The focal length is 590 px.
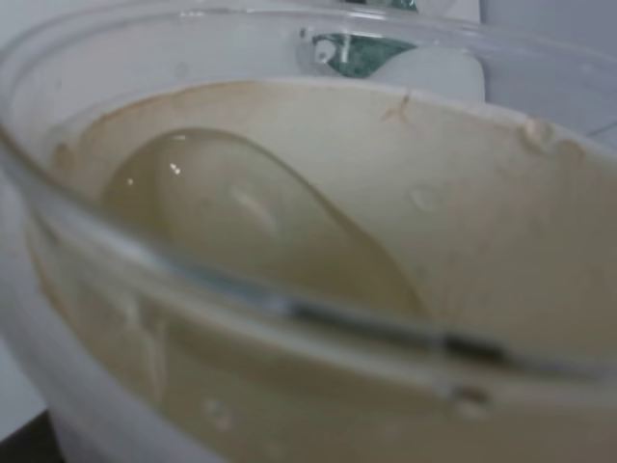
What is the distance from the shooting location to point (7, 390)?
0.189m

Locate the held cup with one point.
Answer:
[288, 289]
